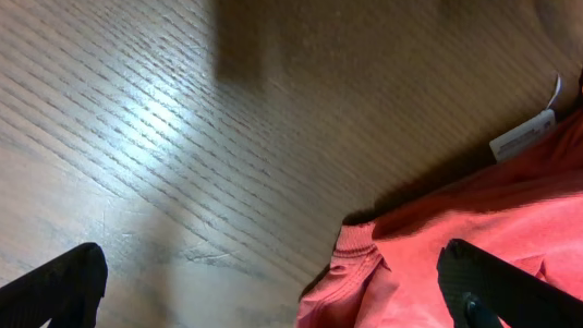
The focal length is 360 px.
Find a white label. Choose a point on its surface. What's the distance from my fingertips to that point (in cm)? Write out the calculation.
Where the fingertips would meet: pixel (269, 260), depth: about 9.5 cm
White label: pixel (508, 145), depth: about 17.4 cm
Ahead = object depth - fingertip depth = 17.4 - 9.5 = 7.9 cm
Right of the fingertips: about 11.8 cm
Down from the fingertips: about -2.8 cm
Total distance = sqrt(ahead^2 + right^2 + down^2) = sqrt(7.9^2 + 11.8^2 + (-2.8)^2) = 14.5 cm
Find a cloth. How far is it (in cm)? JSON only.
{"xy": [533, 209], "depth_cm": 15.4}
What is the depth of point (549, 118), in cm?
16.9
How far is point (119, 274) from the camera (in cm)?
19.9
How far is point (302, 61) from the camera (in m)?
0.155
